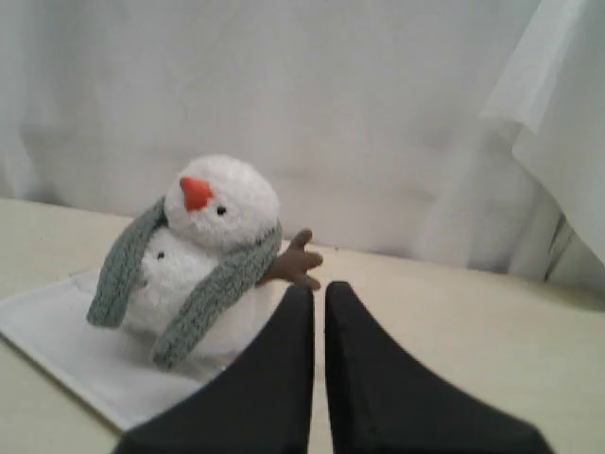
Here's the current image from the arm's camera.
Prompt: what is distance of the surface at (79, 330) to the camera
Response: 46.1cm

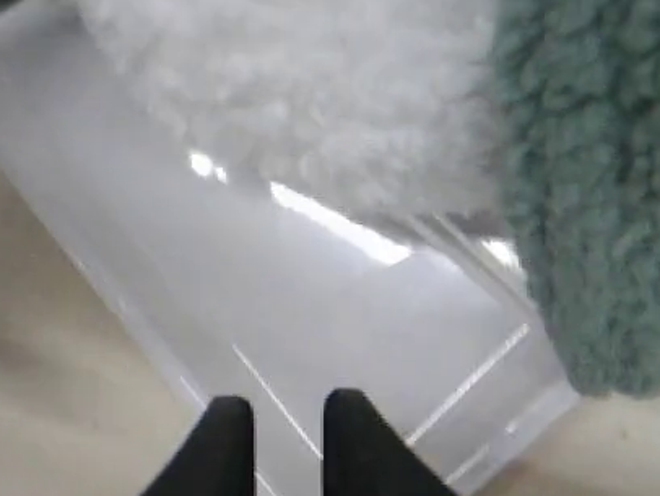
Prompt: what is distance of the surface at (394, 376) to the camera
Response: 23.3cm

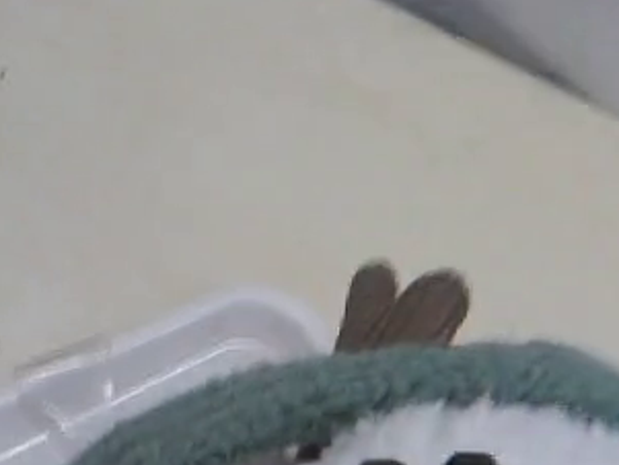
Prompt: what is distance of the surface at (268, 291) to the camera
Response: 39.1cm

